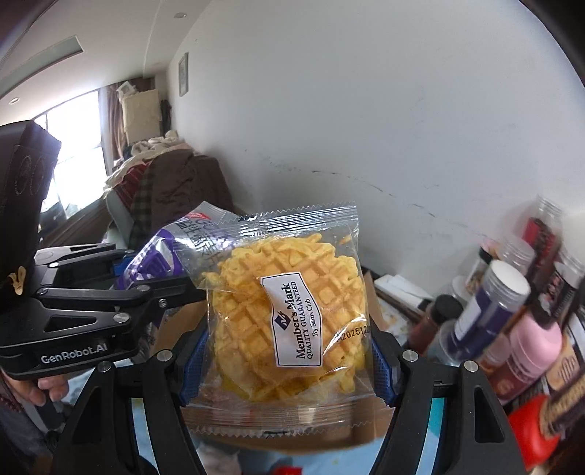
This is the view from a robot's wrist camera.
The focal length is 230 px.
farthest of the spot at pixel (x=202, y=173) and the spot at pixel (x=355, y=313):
The spot at pixel (x=202, y=173).
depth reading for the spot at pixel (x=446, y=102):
25.4cm.
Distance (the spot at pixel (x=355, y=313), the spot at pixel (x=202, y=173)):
81.6cm.
